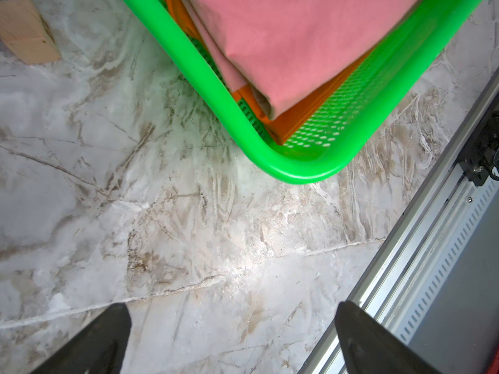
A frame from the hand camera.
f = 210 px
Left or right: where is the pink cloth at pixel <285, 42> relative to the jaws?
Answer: right
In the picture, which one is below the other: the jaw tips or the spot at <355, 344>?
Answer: the spot at <355, 344>
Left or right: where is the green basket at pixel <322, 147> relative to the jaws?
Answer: right
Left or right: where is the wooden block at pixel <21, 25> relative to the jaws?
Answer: left
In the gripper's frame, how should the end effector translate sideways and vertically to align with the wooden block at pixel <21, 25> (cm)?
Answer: 16.8 centimeters to the left, then 12.4 centimeters up
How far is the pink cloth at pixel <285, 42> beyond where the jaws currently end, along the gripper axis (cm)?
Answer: about 14.7 centimeters
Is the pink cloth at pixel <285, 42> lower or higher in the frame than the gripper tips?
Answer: higher
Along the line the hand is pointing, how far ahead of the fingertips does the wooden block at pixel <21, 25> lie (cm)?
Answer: about 14.0 centimeters
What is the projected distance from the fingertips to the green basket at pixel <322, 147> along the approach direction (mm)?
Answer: about 101 millimeters
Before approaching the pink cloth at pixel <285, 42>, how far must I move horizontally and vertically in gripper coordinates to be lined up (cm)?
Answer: 4.2 centimeters to the right, then 11.4 centimeters up
